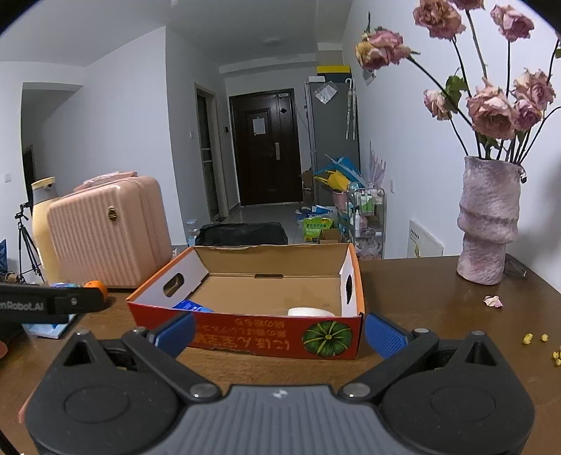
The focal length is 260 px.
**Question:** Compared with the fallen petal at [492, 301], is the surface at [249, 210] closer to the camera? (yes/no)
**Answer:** no

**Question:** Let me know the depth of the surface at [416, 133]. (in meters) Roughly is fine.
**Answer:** 1.12 meters

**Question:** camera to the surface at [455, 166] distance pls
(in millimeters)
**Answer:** 800 millimeters

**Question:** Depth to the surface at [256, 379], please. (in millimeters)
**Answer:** 281 millimeters

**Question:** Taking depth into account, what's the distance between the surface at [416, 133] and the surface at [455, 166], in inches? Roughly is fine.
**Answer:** 17 inches

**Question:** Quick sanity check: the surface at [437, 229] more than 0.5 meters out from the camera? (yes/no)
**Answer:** yes

